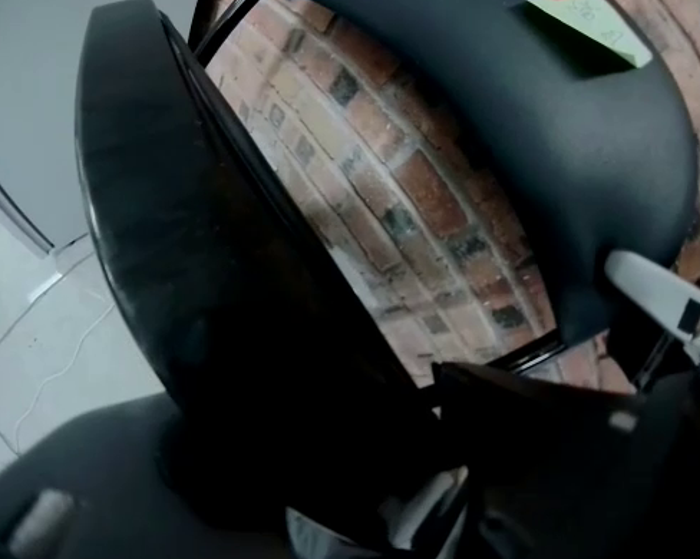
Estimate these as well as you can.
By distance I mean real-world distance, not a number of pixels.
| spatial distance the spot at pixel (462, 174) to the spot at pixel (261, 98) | 357 mm |
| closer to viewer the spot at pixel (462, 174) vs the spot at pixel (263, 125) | the spot at pixel (462, 174) |
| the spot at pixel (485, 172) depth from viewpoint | 178 mm |
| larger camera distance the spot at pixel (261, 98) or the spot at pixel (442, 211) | the spot at pixel (261, 98) |
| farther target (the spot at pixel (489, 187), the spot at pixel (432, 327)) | the spot at pixel (432, 327) |
